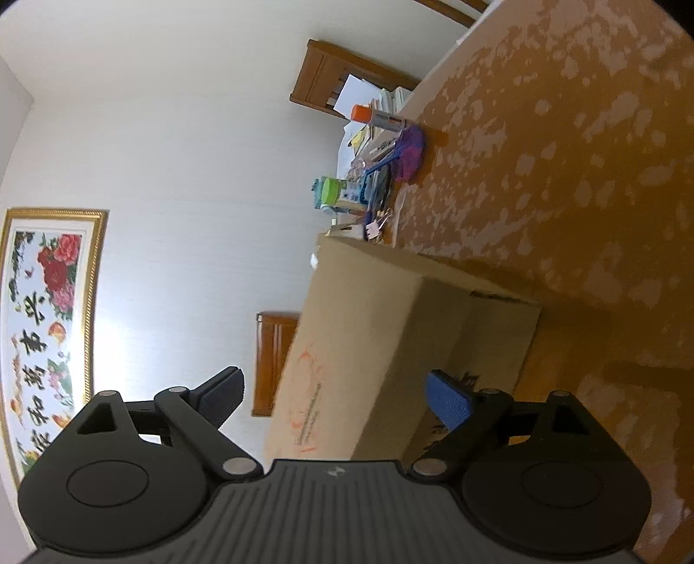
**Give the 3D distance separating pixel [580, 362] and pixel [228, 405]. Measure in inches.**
7.4

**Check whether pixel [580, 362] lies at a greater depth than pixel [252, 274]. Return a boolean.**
False

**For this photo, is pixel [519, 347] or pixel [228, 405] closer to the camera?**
pixel [228, 405]

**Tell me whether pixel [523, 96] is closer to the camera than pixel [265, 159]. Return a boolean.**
True

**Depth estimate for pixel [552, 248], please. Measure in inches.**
7.0

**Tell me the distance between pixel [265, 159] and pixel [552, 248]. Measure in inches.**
47.1

